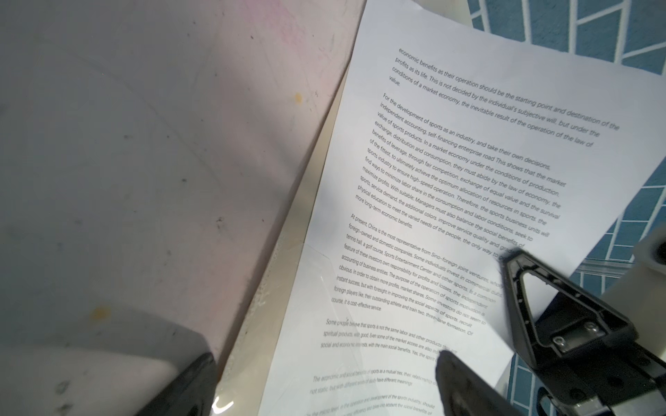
| distance camera to pixel (370, 23) | 16.1 cm |
| pixel (275, 140) distance from viewpoint | 11.5 cm |
| pixel (577, 146) z distance from camera | 17.1 cm |
